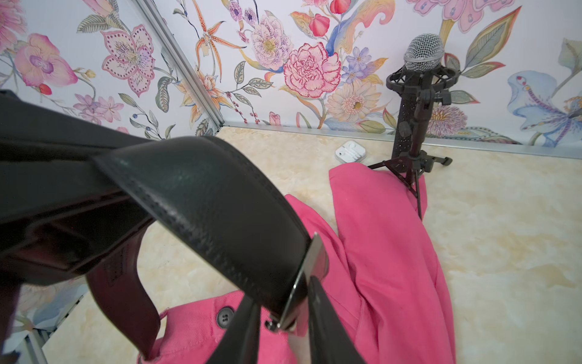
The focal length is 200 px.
<question>Give the depth of the surface at (203,104) relative to the camera. Answer in inches.</question>
<answer>30.0 inches or so.</answer>
<question>Which of these two is further from the camera: the surface at (508,110), the surface at (95,194)?</question>
<answer>I'd go with the surface at (508,110).</answer>
<question>Depth reading at the surface at (462,340), in inches?</question>
<answer>It's about 11.0 inches away.</answer>
<question>So how far away from us is the surface at (357,301) in this picture, in inches?</question>
<answer>The depth is 11.8 inches.</answer>
<question>Please tell me the depth of the surface at (410,200) as seen from the camera. Answer in inches.</question>
<answer>I'd estimate 14.5 inches.</answer>
<question>Estimate how far from the lens the surface at (510,184) is. Answer in inches.</question>
<answer>Close to 14.6 inches.</answer>
